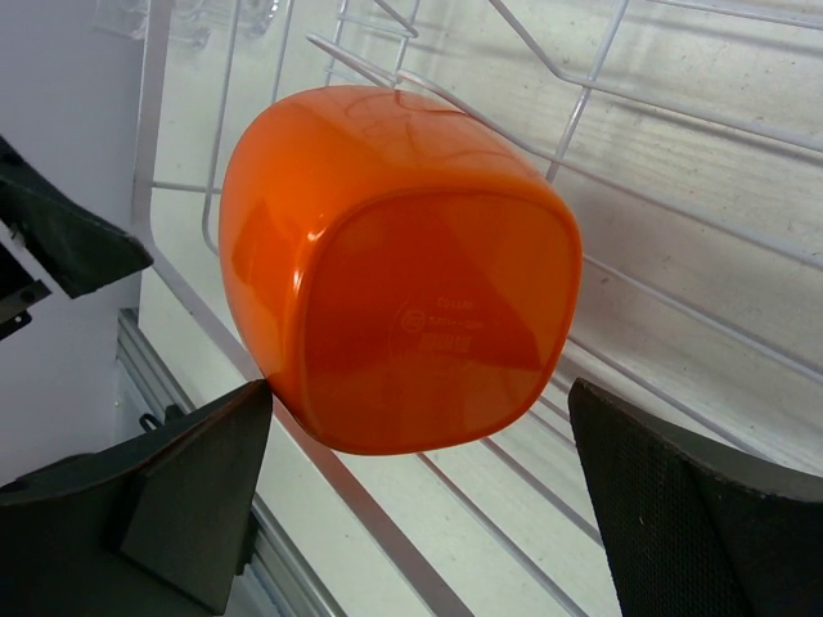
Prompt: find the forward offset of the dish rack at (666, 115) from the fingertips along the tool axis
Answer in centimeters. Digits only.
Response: 10.1

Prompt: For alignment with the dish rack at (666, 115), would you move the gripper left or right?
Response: right

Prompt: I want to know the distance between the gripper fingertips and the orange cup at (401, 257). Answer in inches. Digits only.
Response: 1.9

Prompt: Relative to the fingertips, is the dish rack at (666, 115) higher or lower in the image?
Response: higher

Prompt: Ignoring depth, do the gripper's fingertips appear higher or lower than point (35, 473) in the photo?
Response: higher

